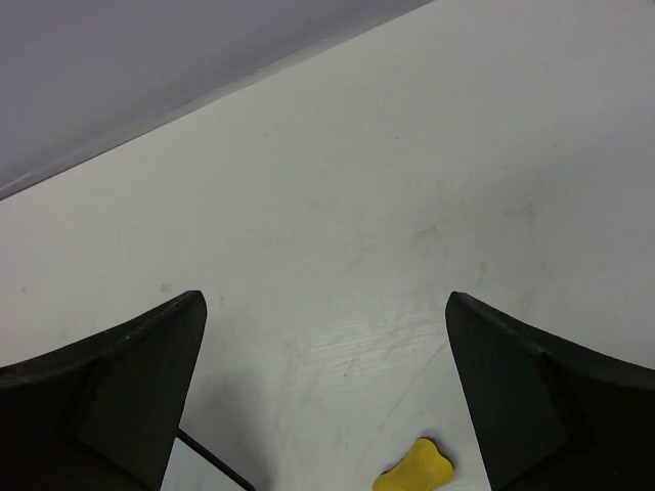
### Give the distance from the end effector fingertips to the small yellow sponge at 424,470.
My estimate: 11.0 in.

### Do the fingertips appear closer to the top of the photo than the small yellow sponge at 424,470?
Yes.

